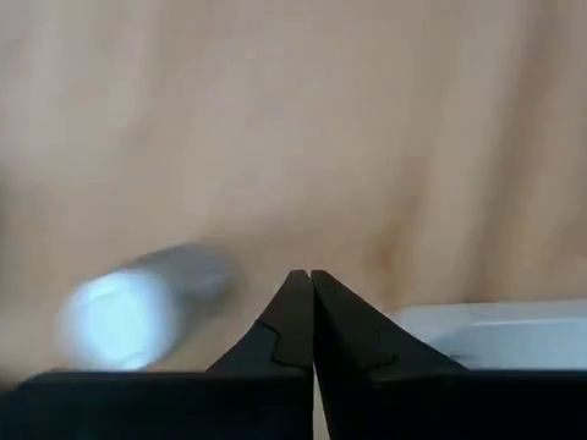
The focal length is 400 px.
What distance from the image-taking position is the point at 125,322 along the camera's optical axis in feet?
0.539

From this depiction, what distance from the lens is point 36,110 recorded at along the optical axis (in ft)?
0.893

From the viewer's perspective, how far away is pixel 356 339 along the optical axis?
6.8 cm

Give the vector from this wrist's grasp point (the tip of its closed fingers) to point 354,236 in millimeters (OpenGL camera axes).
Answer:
(36, 9, -152)

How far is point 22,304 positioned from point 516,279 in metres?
0.341

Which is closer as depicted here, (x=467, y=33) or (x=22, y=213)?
(x=467, y=33)

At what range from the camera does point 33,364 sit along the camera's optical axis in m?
0.277

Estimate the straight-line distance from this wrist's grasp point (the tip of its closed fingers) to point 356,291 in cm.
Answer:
16.0

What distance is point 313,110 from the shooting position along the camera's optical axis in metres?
0.261

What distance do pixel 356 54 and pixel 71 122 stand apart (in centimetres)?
20.2

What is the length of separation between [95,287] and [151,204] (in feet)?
0.356

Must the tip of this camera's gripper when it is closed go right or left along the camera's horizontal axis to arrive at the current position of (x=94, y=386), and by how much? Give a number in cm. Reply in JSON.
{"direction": "left", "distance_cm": 2.0}

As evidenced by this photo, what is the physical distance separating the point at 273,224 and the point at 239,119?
7.4 centimetres

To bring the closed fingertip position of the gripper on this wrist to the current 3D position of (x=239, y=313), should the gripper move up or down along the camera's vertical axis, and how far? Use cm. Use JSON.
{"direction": "down", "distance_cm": 4.3}

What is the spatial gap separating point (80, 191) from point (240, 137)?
121 millimetres

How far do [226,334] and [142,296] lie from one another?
113 mm

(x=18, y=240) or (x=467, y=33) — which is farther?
(x=18, y=240)

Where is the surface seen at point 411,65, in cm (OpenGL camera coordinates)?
(7.4, 9.8, -25.7)

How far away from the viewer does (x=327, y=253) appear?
0.863 ft

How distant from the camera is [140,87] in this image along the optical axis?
0.878 ft

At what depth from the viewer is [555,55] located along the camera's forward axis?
25.2 cm

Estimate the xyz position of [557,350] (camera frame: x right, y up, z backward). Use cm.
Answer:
(16.4, -8.1, -25.6)

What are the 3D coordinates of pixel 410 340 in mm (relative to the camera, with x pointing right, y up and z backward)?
(20, -20, -68)

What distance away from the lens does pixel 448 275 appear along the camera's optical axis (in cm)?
25.9
